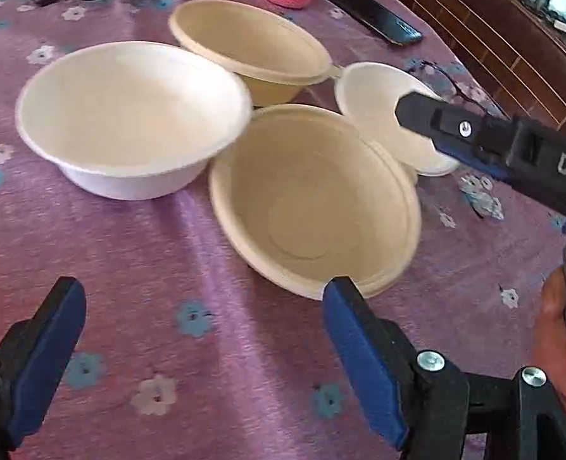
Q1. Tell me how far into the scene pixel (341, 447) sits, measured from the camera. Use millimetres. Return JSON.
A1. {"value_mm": 211}

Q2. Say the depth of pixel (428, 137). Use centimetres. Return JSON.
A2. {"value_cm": 16.1}

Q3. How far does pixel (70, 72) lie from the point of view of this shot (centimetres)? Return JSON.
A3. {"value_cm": 23.1}

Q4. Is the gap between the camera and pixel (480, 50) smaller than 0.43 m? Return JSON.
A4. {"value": false}

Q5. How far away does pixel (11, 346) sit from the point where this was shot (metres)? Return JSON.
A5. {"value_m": 0.071}

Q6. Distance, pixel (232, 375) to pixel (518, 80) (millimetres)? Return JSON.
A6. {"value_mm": 1065}

